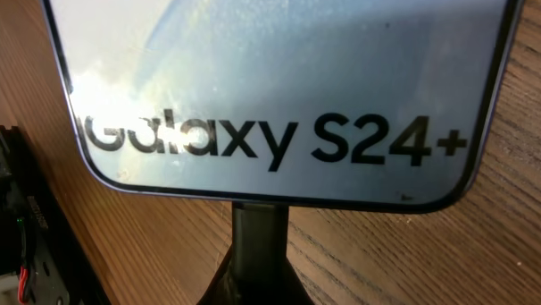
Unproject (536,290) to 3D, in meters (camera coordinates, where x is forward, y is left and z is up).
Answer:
(0.121, -0.109, -0.056)

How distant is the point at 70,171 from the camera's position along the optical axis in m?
0.291

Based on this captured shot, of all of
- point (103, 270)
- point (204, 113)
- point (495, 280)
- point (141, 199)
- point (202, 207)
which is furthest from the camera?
point (103, 270)

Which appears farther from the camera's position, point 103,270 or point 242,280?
point 103,270

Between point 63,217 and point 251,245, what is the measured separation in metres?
0.309

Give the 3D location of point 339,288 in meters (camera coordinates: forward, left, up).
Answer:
(0.158, -0.037, -0.074)

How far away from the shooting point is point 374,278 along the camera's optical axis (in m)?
0.150

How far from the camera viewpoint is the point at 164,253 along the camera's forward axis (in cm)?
22.2

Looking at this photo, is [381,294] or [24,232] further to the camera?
[24,232]

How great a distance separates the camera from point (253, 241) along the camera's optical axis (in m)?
0.066

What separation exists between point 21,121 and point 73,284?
0.230 metres

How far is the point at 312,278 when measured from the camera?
0.165 metres

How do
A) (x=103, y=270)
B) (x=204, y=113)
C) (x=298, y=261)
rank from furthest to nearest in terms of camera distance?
(x=103, y=270), (x=298, y=261), (x=204, y=113)

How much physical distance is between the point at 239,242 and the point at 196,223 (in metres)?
0.152

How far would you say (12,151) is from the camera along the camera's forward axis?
1.054 ft

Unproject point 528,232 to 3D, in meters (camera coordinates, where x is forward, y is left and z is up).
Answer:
(0.122, -0.108, -0.033)

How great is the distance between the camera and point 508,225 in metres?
0.125

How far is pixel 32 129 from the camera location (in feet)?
1.102

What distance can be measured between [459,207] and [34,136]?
0.419 metres

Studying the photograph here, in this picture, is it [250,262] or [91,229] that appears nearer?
[250,262]

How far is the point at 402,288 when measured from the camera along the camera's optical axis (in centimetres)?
14.4

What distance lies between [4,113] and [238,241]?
1.554 feet

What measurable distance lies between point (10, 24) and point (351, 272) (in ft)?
1.663
